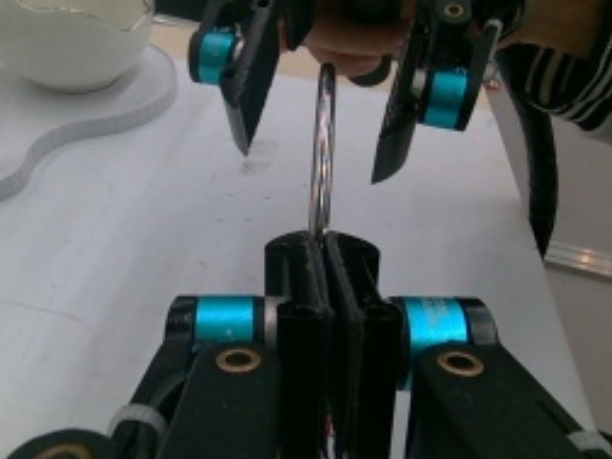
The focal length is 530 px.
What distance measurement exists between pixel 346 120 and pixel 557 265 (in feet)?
3.800

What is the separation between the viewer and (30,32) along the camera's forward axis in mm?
363

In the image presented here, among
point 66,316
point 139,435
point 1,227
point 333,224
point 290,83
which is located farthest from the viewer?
point 290,83

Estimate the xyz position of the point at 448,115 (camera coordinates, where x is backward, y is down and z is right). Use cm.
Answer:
(-15.9, -3.3, 4.1)

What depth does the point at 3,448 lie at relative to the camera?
8.78 inches

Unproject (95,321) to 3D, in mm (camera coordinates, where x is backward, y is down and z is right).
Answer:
(-282, 51, -117)

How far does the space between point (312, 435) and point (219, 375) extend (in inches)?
0.83

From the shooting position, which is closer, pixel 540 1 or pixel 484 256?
pixel 540 1

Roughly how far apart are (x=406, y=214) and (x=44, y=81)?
29.6 centimetres

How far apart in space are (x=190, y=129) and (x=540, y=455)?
16.29 inches

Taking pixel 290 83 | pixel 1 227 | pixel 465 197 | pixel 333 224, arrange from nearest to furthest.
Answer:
pixel 1 227
pixel 333 224
pixel 465 197
pixel 290 83

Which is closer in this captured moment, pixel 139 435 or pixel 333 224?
pixel 139 435

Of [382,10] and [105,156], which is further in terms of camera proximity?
[105,156]

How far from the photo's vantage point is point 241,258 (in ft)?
1.102

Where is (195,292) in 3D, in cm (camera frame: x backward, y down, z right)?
(-30.9, 3.8, -6.6)

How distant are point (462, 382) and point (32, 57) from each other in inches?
16.12

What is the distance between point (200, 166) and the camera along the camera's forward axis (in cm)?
40.2

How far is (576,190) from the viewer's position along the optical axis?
170.2cm

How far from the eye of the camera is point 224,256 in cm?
33.6

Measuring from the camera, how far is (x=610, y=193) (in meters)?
1.721

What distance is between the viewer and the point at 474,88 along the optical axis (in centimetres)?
15.7

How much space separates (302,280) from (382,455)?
0.099 ft

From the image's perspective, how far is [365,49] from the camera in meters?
0.245
